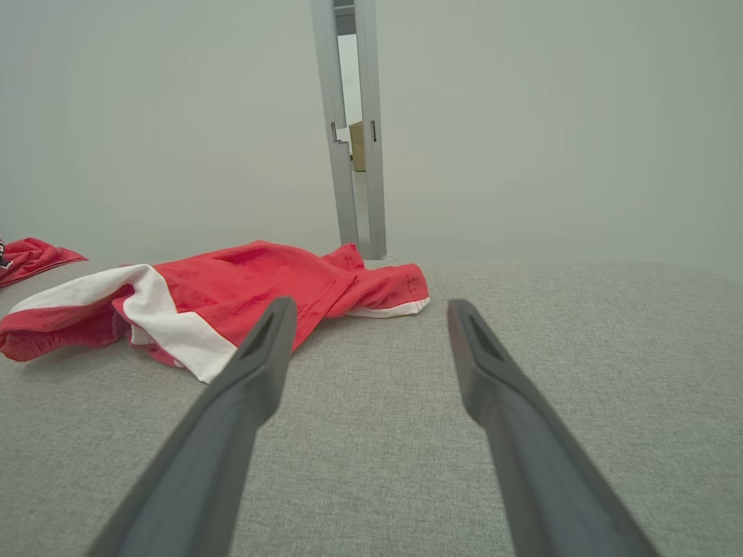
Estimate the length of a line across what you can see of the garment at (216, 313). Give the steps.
Real span ≈ 35.7 cm
Opposite edges: (4, 353), (422, 276)
Span in pixels = √((422 − 4)² + (353 − 276)²) = 425 px
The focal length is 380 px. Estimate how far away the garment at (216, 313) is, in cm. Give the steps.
Depth = focal length × real span ÷ span in pixels = 380 × 35.7 ÷ 425 = 31.9 cm
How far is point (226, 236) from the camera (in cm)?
83.6
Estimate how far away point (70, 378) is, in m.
0.308
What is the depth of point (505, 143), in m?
0.655
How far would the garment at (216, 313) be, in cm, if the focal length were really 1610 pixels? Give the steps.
Depth = focal length × real span ÷ span in pixels = 1610 × 35.7 ÷ 425 = 135.2 cm
